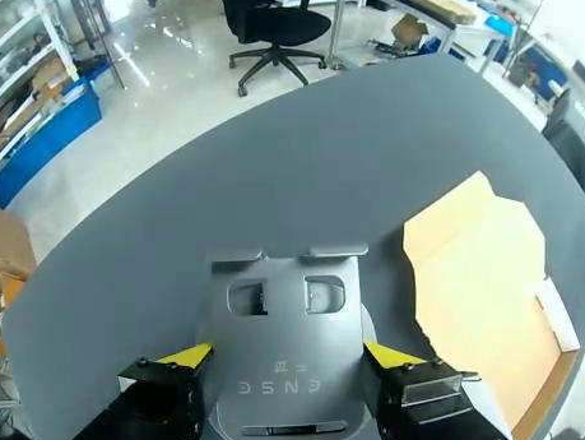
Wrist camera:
> As seen in the photo, which lies farther from the camera: the point at column 411, row 347 or the point at column 202, row 102?
A. the point at column 411, row 347 B. the point at column 202, row 102
B. the point at column 202, row 102
> please estimate depth for the point at column 130, row 162
A. 2.07m B. 1.28m
B. 1.28m
> distance camera the point at column 119, row 263
A. 0.66m B. 1.03m C. 0.27m D. 0.42m
C. 0.27m
> Which is farther out, the point at column 416, row 142 or the point at column 119, row 143?
A. the point at column 119, row 143 B. the point at column 416, row 142
A. the point at column 119, row 143
> Estimate how far from the lens the point at column 167, row 79 is.
A. 1.64m B. 0.97m
A. 1.64m
> How far apart are the point at column 130, row 162 and the point at column 119, row 263 in real space, point to point?
A. 0.42m B. 1.28m C. 2.24m D. 0.73m
B. 1.28m
